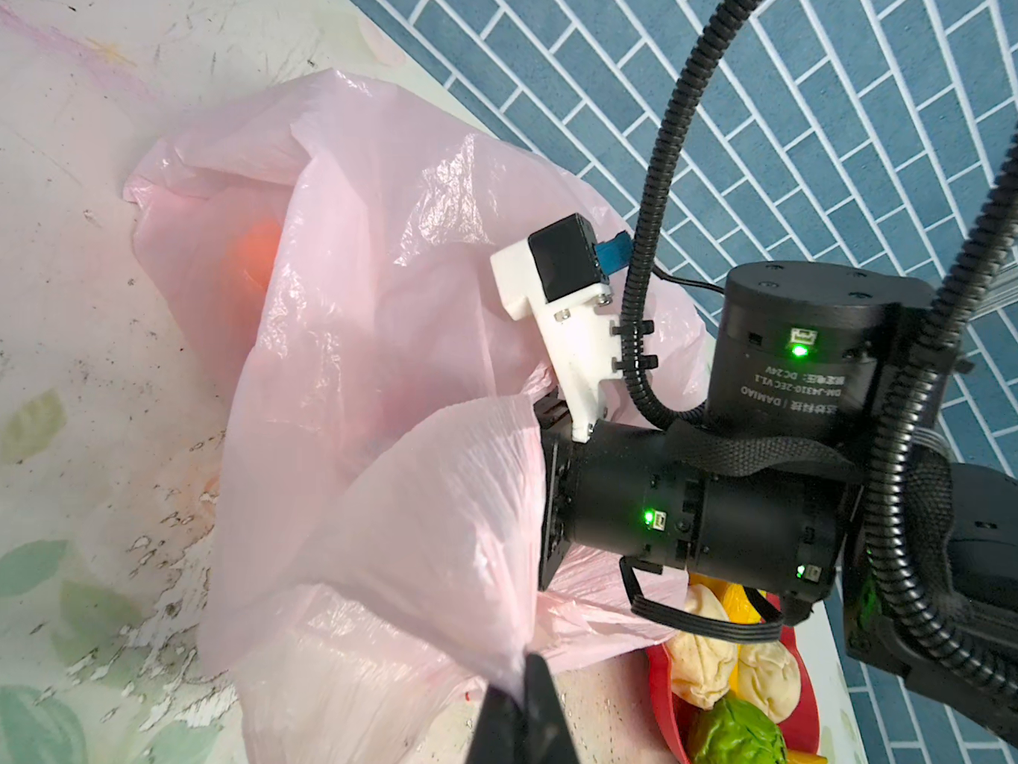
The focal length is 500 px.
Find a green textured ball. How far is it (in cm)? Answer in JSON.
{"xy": [737, 747], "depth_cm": 36.6}
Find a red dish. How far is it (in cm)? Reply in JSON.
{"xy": [661, 690], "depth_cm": 37.1}
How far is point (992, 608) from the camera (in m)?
0.15
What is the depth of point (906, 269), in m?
0.78
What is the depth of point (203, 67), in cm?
33.6
